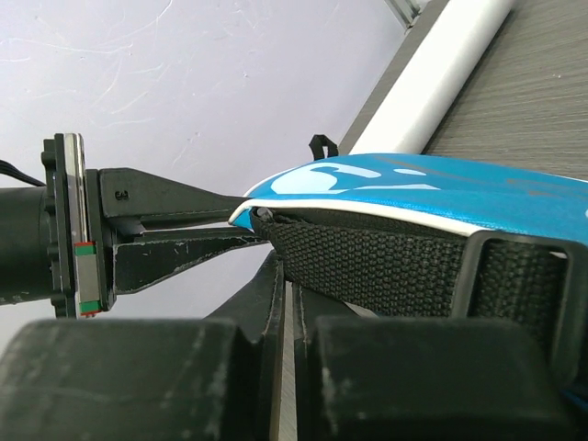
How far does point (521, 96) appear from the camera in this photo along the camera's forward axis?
339 mm

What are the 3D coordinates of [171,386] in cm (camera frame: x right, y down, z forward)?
(-1.2, 1.5, 3.3)

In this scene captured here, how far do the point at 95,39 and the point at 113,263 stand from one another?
1.385 feet

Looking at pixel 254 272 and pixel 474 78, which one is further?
pixel 254 272

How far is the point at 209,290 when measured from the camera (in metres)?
0.57

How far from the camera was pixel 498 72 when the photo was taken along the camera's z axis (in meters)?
0.38

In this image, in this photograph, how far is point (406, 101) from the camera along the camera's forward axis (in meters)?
0.38

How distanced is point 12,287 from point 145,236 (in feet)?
0.21

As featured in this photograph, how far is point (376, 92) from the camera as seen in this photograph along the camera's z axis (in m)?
0.56

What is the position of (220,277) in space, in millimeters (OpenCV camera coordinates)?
(-121, 93, 578)

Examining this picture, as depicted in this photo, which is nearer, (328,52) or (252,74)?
(252,74)

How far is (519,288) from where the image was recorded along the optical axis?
0.06m

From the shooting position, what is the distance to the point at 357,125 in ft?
1.79

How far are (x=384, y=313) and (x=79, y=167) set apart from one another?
0.460 feet

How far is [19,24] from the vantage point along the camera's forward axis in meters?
0.41

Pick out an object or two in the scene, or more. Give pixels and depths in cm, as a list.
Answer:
- black woven strap [367,266]: 9.0 cm

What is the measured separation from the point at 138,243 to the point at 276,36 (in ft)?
1.63
